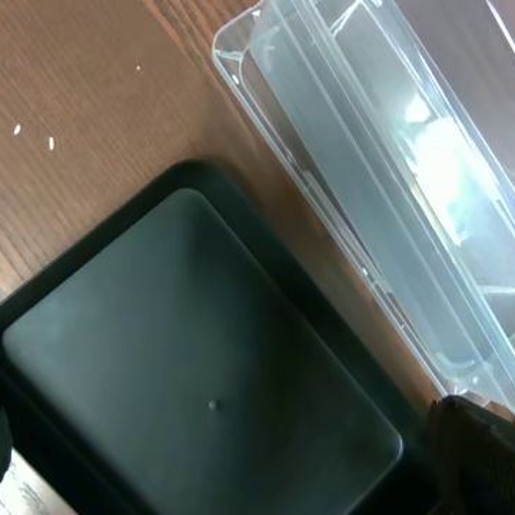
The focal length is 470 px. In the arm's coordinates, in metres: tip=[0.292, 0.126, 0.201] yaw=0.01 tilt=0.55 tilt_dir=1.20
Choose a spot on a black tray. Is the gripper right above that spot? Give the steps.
Black tray: at (192, 388)
Going straight down, the gripper lands at: (141, 327)
Error right in the image ≈ 0.034 m
Error up in the image ≈ -0.039 m
Image right, in the arm's axes = (cos(yaw), sin(yaw)) = (cos(0.01), sin(0.01)) = (1.000, 0.010)
Image up, in the arm's axes = (-sin(yaw), cos(yaw)) = (-0.010, 1.000)
Move = error right × image right + error up × image up = 0.034 × (1.000, 0.010) + (-0.039) × (-0.010, 1.000) = (0.034, -0.039) m
Goal = tip + move = (0.292, 0.126) + (0.034, -0.039) = (0.326, 0.087) m
Length of the move = √(0.034² + (-0.039)²) = 0.052 m
Lined up (within 0.02 m)? 0.052 ≥ 0.02, so no
